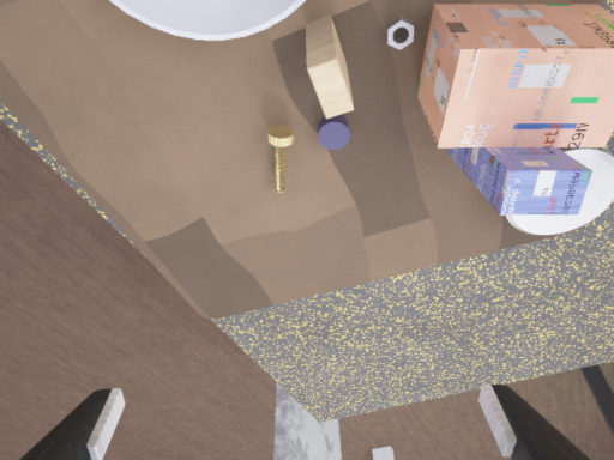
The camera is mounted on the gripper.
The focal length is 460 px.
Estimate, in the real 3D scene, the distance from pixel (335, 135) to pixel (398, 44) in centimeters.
approximately 8 cm
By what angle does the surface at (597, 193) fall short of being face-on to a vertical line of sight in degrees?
approximately 0°
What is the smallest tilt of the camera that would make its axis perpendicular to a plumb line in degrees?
approximately 46°
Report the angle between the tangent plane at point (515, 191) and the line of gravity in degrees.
approximately 75°
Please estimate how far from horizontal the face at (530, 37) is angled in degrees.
approximately 90°
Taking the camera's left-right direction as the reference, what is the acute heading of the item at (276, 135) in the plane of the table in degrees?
approximately 86°
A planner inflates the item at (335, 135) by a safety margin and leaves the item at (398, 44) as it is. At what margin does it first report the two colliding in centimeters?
approximately 6 cm
